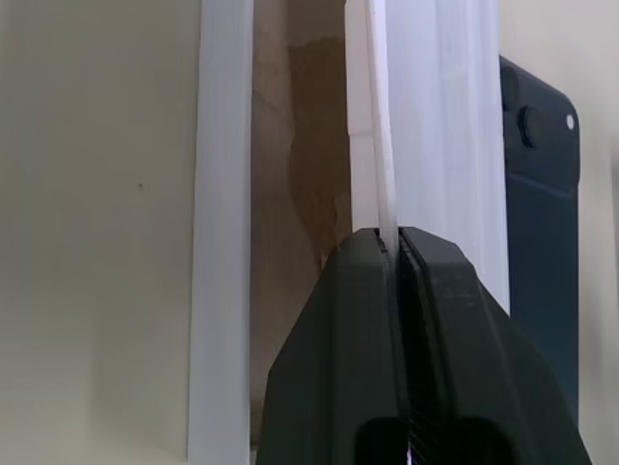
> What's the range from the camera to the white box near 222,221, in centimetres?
Somewhere near 11.6 centimetres.
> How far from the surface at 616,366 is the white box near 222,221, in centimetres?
I'd say 23.2 centimetres.
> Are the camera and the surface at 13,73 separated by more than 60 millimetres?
Yes.
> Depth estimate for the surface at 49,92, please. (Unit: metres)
0.103 metres.
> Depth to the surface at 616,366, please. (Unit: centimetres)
I'd estimate 26.6 centimetres.
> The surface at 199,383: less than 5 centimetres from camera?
No.
